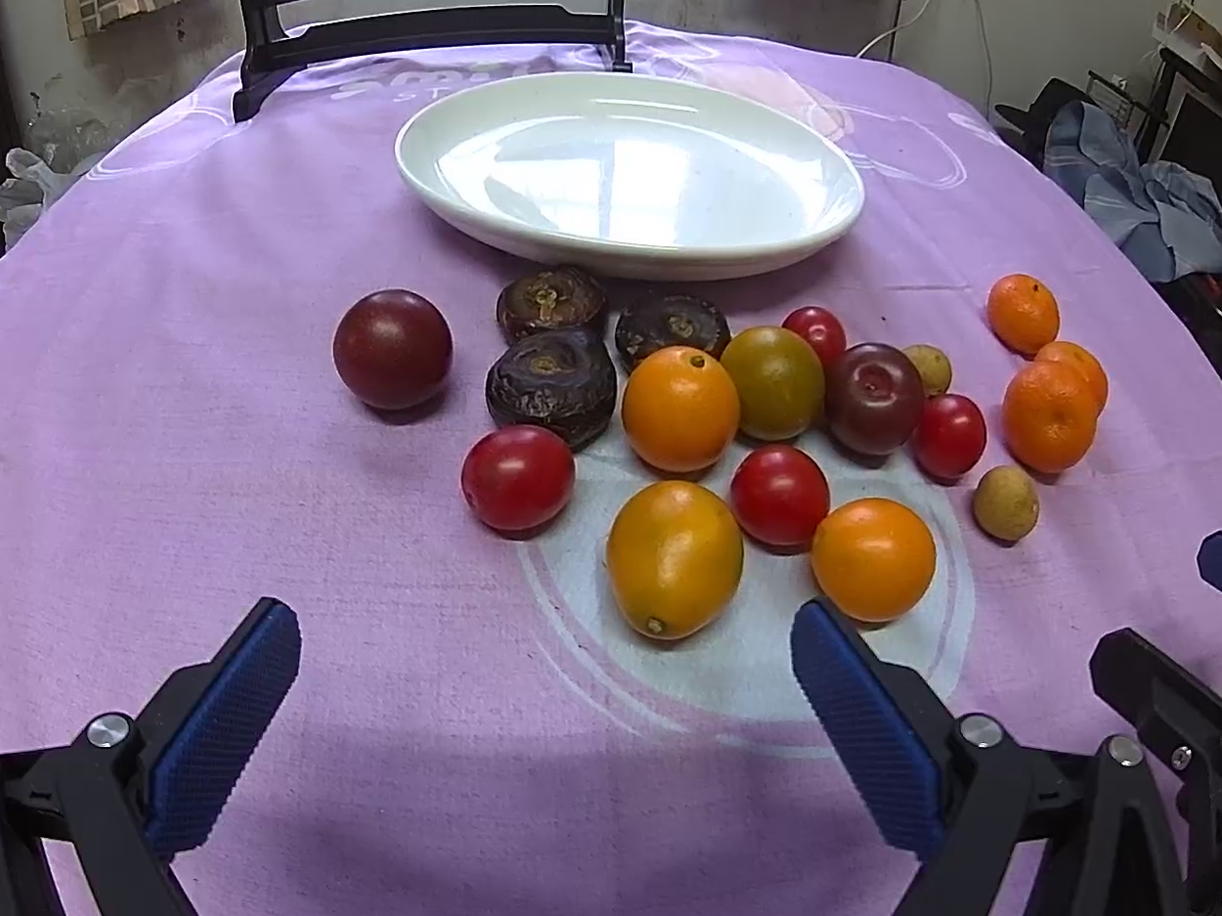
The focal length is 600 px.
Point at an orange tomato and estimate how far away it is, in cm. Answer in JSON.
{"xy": [679, 396], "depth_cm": 17.0}
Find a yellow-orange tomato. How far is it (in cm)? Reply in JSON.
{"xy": [675, 545], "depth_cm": 13.9}
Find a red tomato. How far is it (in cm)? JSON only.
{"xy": [516, 475], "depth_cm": 16.3}
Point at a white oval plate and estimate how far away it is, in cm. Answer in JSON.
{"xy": [626, 175], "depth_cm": 31.6}
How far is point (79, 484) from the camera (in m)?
0.184
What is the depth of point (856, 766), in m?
0.077
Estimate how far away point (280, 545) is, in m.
0.172
